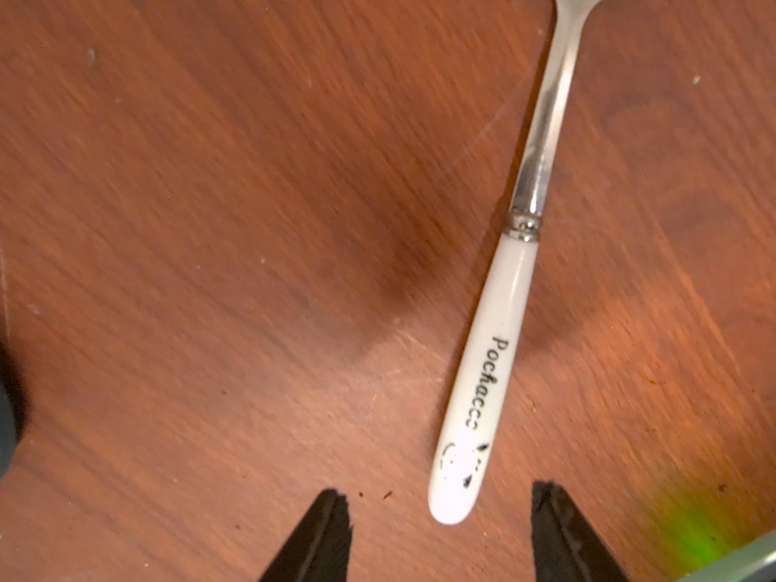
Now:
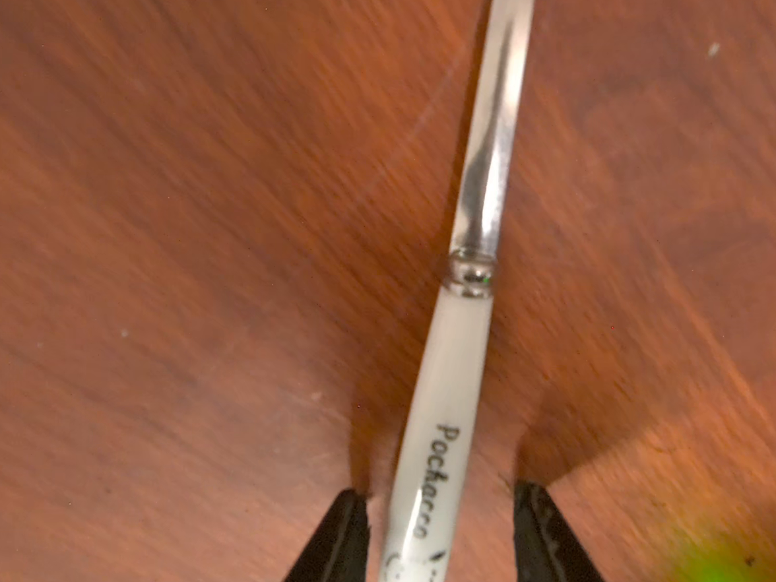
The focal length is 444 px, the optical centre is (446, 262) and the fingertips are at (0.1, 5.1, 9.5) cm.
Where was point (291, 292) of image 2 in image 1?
[390, 236]
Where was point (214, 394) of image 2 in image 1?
[320, 314]
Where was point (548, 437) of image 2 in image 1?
[568, 365]
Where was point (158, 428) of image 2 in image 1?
[273, 340]
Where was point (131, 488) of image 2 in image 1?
[242, 391]
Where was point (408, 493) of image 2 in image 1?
[466, 390]
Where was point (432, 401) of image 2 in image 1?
[489, 319]
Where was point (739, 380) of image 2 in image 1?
[713, 326]
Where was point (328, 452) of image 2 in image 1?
[399, 368]
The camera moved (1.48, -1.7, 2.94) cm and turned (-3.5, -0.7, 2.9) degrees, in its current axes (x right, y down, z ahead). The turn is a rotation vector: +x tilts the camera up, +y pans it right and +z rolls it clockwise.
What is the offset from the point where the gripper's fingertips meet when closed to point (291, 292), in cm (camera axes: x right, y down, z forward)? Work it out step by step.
In image 1: (390, 236)
Lens distortion: small
Without the rotation = (390, 236) rotated by (3.5, 0.7, -2.9) degrees = (393, 211)
Shift in x = 393 - 291 = 102 px
Pixels from centre = 393 - 446 = -53 px
Depth = (focal length × move right - pixels from centre × move ahead) / shift = (444 × 1.48 - (-53) × 2.94) / 102 = (657.12 - (-155.82)) / 102 = 812.94 / 102 = 8.0 cm
Right of the camera = (x - centre x) × depth / focal length = (291 - 446) × 8.0 / 444 = -2.8 cm
Down from the camera = (y - centre y) × depth / focal length = (292 - 262) × 8.0 / 444 = 0.5 cm
Offset = (right, down, depth) - fingertips = (-2.8, 0.5, 8.0) - (0.1, 5.1, 9.5) = (-2.9, -4.6, -1.5) cm
Would the fingertips close on that exact spot? no
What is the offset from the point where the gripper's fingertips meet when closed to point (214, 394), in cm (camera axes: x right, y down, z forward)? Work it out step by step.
In image 1: (320, 314)
Lens distortion: small
Without the rotation = (320, 314) rotated by (3.5, 0.7, -2.9) degrees = (329, 293)
Shift in x = 329 - 214 = 115 px
Pixels from centre = 329 - 446 = -117 px
Depth = (focal length × move right - pixels from centre × move ahead) / shift = (444 × 1.48 - (-117) × 2.94) / 115 = (657.12 - (-343.98)) / 115 = 1001.1 / 115 = 8.7 cm
Right of the camera ≈ -4.5 cm
Down from the camera ≈ 2.4 cm
Offset = (right, down, depth) - fingertips = (-4.5, 2.4, 8.7) - (0.1, 5.1, 9.5) = (-4.6, -2.7, -0.8) cm
Would the fingertips close on that exact spot? no
